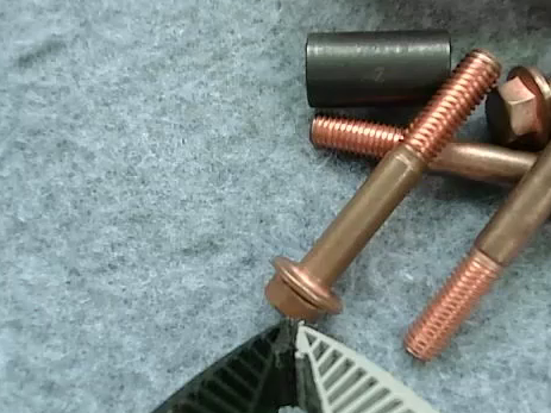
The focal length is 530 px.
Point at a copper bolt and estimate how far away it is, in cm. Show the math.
Location: (298, 289)
Opposite edges: (282, 312), (482, 99)
Apparent size = √((482 − 282)² + (312 − 99)²) = 292 px
Actual size ≈ 6.8 cm
Distance = focal length × actual size / apparent size = 530 × 6.8 / 292 = 12.3 cm
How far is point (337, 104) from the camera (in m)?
0.133
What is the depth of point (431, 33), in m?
0.126
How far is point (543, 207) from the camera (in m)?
0.118
